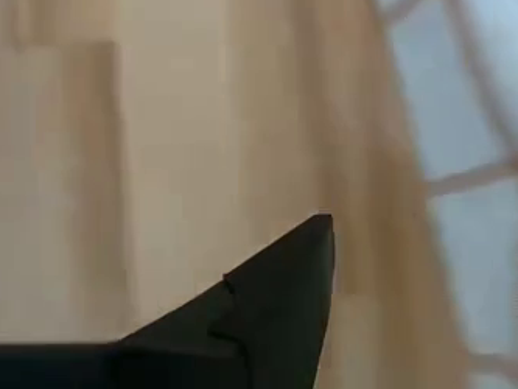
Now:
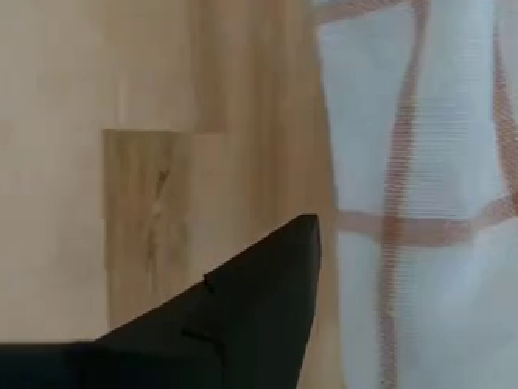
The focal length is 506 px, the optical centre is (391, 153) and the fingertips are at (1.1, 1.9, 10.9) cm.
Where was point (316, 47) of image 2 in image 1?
[434, 214]
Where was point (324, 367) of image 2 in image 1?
out of view
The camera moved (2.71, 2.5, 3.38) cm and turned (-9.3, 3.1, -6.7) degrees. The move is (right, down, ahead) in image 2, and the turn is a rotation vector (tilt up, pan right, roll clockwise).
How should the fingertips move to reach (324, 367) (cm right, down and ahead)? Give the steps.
In image 1: out of view, so can't triangulate
Depth ≈ 17.9 cm
Right of the camera = (x - centre x) × depth / focal length = (324 - 391) × 17.9 / 506 = -2.4 cm
Down from the camera = (y - centre y) × depth / focal length = (367 - 153) × 17.9 / 506 = 7.6 cm
From the fingertips = (right, down, depth) - fingertips = (-2.4, 7.6, 17.9) - (1.1, 1.9, 10.9) = (-3.5, 5.7, 7.0) cm
Between the fingers? no
